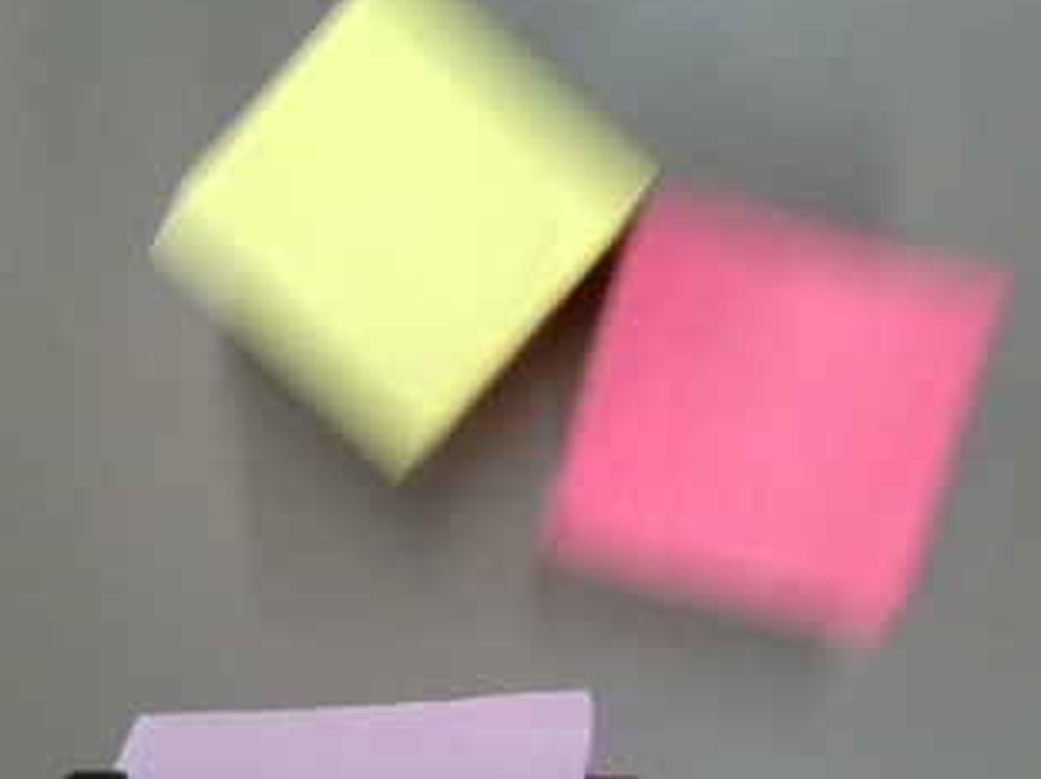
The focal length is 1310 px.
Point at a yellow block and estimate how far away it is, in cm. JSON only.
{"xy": [401, 246], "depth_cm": 22.9}
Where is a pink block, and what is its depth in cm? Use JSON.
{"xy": [777, 414], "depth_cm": 22.4}
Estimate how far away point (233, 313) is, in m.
0.29
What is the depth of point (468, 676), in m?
0.29
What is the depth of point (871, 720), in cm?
28.3
